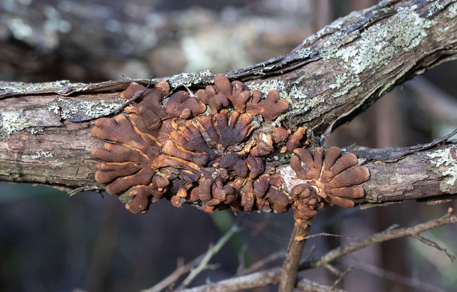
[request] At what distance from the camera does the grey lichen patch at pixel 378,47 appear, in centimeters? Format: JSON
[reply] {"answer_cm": 22.7}
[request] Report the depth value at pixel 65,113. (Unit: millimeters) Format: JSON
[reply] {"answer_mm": 214}
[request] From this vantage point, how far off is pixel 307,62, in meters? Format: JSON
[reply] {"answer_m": 0.225}
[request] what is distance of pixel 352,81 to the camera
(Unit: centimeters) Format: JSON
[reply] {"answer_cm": 22.5}
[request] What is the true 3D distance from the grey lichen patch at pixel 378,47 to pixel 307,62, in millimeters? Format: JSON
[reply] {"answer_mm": 27}
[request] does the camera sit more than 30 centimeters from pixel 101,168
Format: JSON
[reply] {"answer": false}
